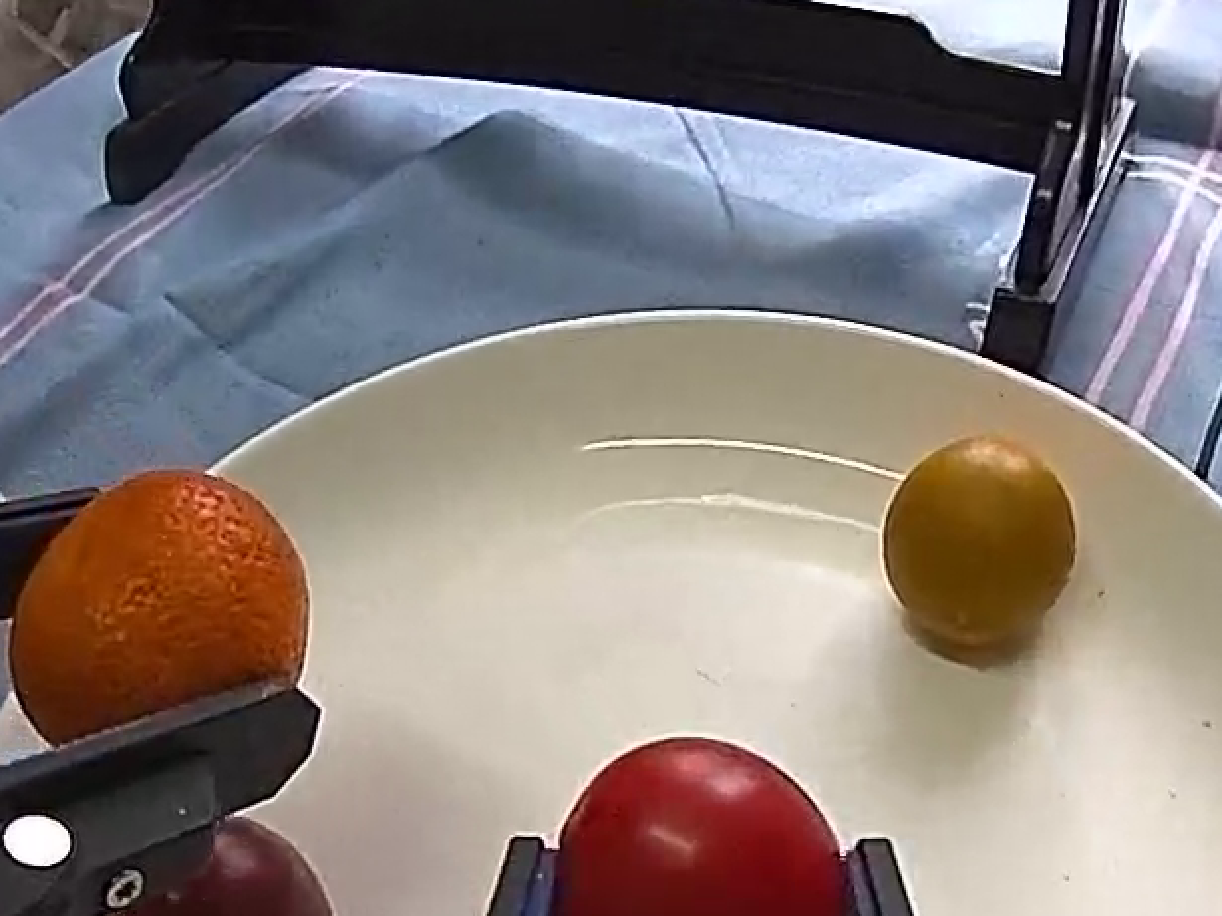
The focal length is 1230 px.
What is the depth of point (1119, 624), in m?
0.237
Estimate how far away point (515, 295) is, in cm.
35.3
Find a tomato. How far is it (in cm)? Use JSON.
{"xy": [702, 879], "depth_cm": 11.1}
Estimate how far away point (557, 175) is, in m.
0.390
